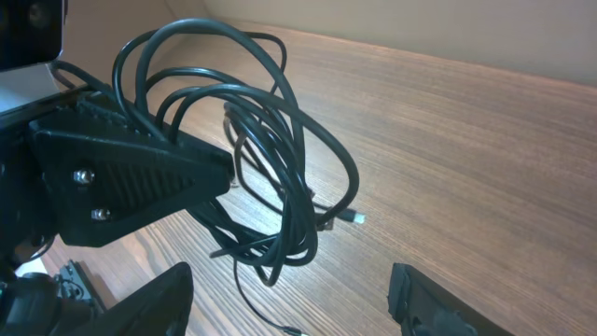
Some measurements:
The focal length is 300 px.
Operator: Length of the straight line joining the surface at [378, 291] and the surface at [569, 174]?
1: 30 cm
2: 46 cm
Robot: 1: 30 cm
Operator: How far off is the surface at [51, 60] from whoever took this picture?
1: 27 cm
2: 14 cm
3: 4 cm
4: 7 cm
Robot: 2: 14 cm
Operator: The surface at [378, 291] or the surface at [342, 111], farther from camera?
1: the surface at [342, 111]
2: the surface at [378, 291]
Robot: 1: the surface at [342, 111]
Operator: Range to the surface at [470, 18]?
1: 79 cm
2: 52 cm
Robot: 2: 52 cm
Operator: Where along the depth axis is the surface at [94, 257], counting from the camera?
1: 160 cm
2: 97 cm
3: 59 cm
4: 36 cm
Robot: 3: 59 cm
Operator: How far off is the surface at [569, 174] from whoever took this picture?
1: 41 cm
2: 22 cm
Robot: 1: 41 cm
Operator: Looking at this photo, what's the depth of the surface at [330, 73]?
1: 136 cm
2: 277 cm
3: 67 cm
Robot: 3: 67 cm
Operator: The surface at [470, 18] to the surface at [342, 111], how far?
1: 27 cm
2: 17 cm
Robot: 1: 27 cm
